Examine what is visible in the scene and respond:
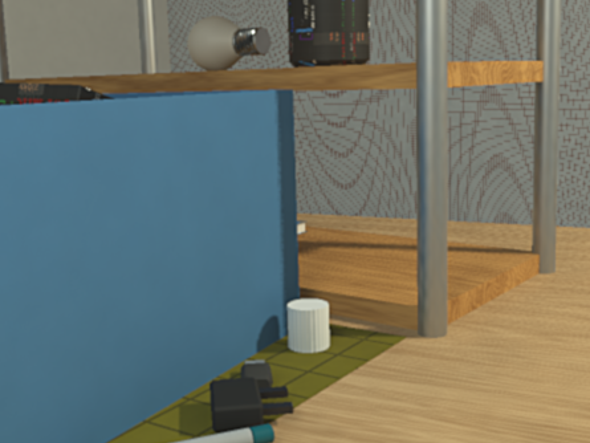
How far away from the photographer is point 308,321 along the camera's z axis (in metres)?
0.522

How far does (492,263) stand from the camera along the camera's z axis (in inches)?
26.92

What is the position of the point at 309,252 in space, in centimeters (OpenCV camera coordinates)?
(1.4, 2.9, 74.7)

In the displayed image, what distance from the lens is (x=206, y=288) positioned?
1.551 ft

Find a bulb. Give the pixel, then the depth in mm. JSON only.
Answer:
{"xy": [224, 43], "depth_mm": 735}

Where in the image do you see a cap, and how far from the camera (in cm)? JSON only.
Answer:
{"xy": [308, 325], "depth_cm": 52.2}

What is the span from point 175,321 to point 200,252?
0.043 m

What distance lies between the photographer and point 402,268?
675 mm

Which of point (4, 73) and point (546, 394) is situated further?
point (4, 73)

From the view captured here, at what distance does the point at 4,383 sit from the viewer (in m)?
0.345

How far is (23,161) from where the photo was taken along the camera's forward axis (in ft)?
1.134

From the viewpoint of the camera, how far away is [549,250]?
70.8 cm

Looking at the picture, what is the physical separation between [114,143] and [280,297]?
19.7 centimetres

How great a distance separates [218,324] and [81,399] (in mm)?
117

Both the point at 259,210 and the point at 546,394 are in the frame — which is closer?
the point at 546,394

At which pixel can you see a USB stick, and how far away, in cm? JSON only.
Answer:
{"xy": [257, 373], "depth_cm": 46.4}

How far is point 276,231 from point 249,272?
1.61 inches

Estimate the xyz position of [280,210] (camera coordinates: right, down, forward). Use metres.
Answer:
(-0.010, -0.008, 0.544)

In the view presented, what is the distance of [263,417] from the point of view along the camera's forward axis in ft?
1.353

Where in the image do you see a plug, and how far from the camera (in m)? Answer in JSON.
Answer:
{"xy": [244, 403], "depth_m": 0.411}
